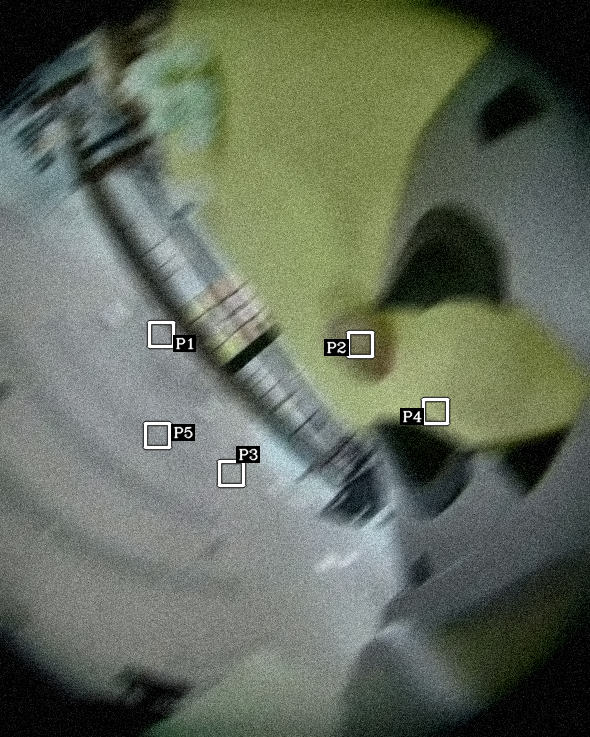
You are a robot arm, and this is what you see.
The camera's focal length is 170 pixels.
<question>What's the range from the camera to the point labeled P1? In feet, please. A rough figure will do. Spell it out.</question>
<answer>sixteen feet</answer>
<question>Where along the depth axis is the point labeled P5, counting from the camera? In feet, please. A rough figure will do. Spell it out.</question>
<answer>ten feet</answer>
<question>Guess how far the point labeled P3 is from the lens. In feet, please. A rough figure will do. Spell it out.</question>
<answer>thirteen feet</answer>
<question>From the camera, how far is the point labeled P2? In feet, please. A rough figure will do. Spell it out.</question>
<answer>one foot</answer>
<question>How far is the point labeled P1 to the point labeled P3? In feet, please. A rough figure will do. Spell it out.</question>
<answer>sixteen feet</answer>
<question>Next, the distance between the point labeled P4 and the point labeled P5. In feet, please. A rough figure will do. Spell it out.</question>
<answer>fifteen feet</answer>
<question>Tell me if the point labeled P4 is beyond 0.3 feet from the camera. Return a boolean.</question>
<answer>true</answer>
